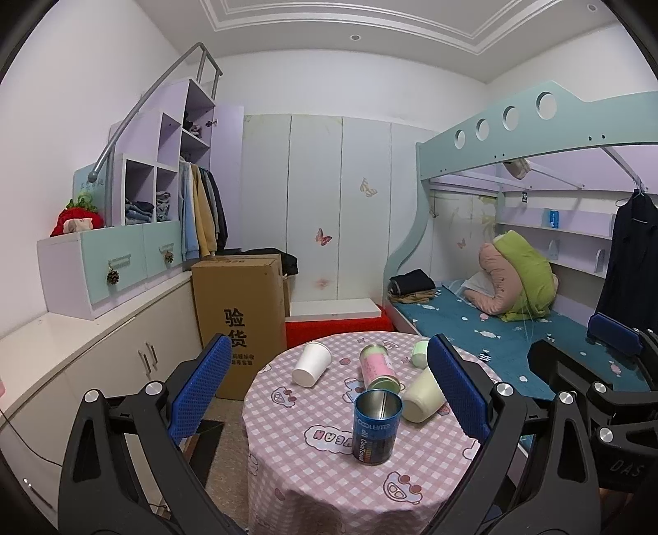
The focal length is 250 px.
How far back from the lens is point (450, 287), in centimeters?
197 cm
If I'm looking through this camera, how far away is point (299, 61), in centimeters?
161 cm
What depth would a depth sensor at the camera report for point (324, 97), in centimeters?
170 cm
What's the camera's distance to point (368, 189), in centimeters?
186 cm
please estimate depth for point (458, 163)
Report lengths in centimeters.
128 cm
Pick the farther one: point (307, 459) or point (162, 444).
point (307, 459)
